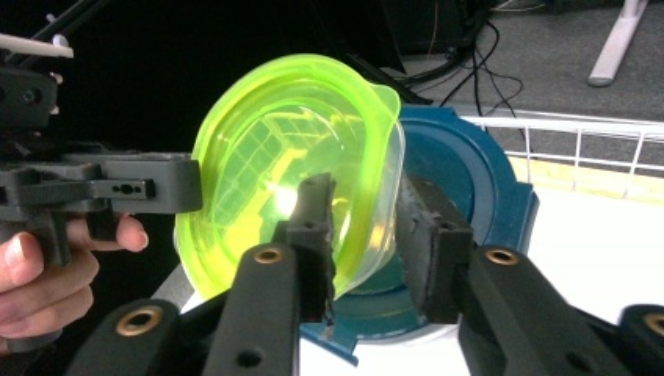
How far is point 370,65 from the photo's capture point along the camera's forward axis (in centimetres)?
150.8

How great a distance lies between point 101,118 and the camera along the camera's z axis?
3.127 feet

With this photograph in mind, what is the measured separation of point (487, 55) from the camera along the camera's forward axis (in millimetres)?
1579

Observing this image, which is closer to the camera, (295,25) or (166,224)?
(166,224)

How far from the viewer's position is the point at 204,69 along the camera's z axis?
1.166m

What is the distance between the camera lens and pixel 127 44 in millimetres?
969

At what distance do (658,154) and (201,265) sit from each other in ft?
4.518

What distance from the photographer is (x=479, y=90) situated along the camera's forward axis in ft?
4.847

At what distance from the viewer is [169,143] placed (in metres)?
1.116

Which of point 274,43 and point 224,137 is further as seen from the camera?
point 274,43

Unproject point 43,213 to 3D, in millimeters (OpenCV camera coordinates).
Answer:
(-130, 12, 152)

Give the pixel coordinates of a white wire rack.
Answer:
[594,133]

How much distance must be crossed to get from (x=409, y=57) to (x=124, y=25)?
1.284m

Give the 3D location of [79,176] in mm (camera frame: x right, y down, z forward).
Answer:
(-108, -5, 144)

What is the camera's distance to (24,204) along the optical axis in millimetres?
135

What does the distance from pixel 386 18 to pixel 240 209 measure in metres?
1.427

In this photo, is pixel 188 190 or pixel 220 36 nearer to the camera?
pixel 188 190

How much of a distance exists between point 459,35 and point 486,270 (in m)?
1.702
